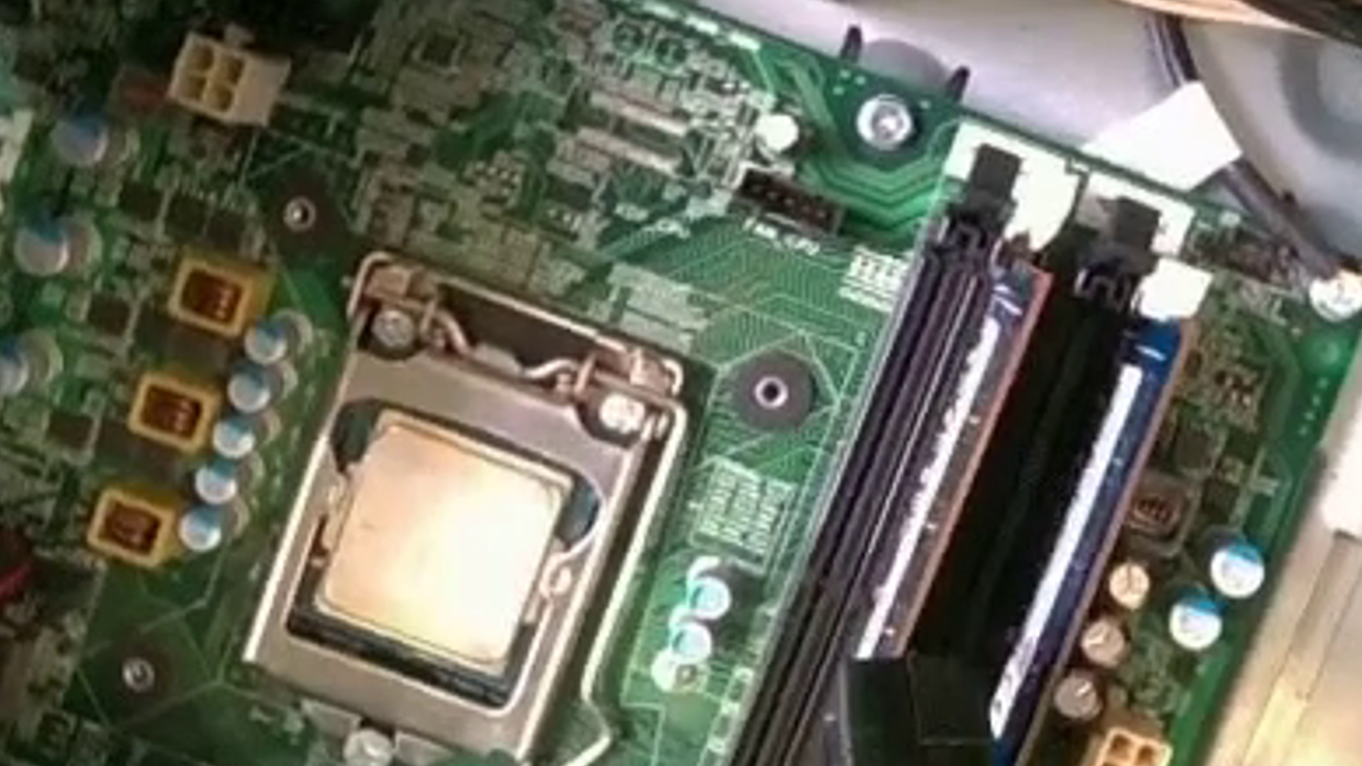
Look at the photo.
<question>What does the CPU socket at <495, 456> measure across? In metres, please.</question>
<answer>0.050 m.</answer>
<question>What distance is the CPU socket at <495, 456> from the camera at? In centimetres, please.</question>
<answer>20.3 cm.</answer>
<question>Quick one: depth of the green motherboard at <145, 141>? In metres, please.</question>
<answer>0.204 m.</answer>
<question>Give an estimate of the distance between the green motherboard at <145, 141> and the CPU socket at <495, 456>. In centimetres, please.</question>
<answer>7.0 cm.</answer>
